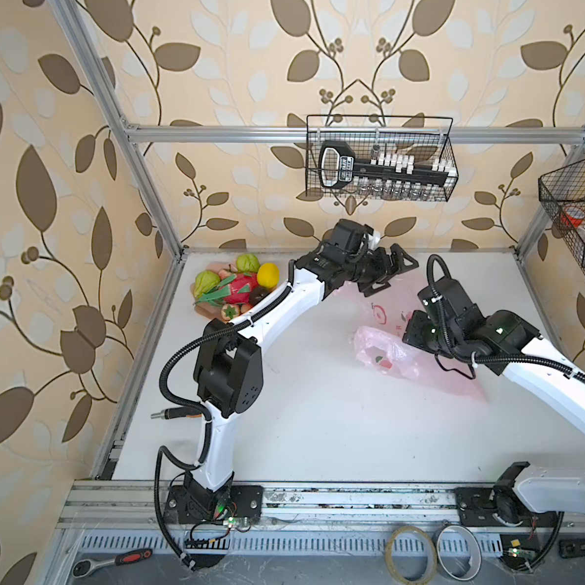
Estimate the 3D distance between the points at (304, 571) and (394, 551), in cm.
17.7
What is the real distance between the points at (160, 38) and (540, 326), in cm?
120.4
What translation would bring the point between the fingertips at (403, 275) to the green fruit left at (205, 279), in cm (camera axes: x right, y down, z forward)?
-52.4, 0.6, 20.3
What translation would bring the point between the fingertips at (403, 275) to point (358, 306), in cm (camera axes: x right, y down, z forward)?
-9.0, 8.0, 15.7
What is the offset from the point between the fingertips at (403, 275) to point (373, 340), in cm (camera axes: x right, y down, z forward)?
-8.6, 13.0, -13.7
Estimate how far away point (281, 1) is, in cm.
73.6
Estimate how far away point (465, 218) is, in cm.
115.5
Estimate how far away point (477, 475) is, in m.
0.804
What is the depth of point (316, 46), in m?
0.797
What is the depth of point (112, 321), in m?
0.927
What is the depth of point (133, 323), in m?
1.014
